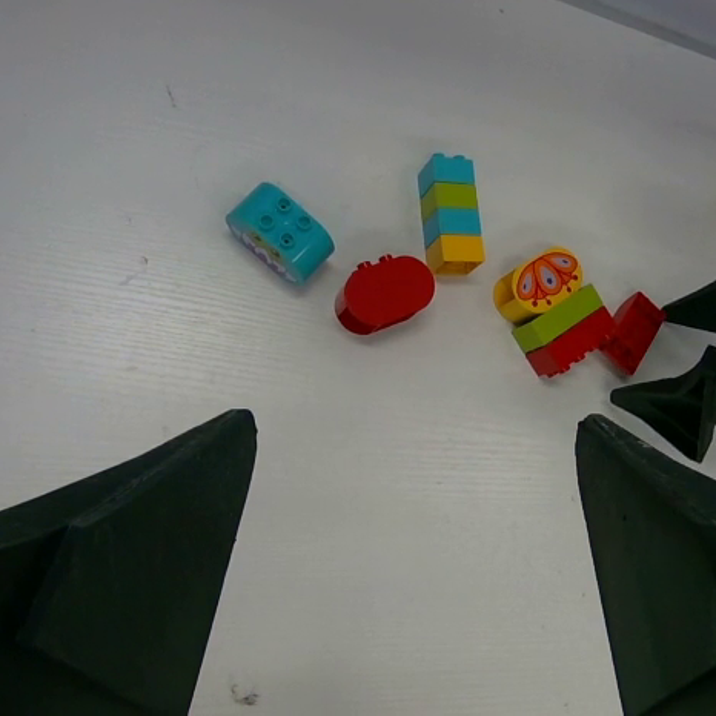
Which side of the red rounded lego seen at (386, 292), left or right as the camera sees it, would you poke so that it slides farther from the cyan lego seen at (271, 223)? left
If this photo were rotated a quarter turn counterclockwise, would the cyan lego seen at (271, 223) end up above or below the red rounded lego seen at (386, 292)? below
